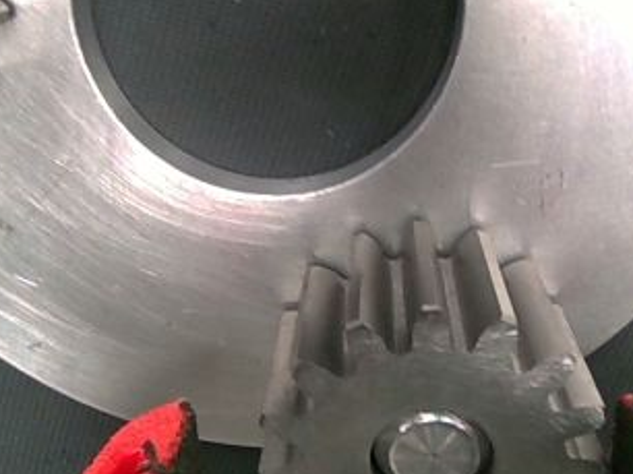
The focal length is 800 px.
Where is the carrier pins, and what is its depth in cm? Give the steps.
Position in the image: (420, 454)
Opposite edges: (373, 455), (489, 455)
Apparent span = 489 - 373 = 116 px
Physical span ≈ 1.3 cm
Depth = focal length × physical span / apparent span = 800 × 1.3 / 116 = 9.0 cm
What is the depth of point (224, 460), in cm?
13.5
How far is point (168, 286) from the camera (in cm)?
11.9
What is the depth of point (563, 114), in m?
0.107
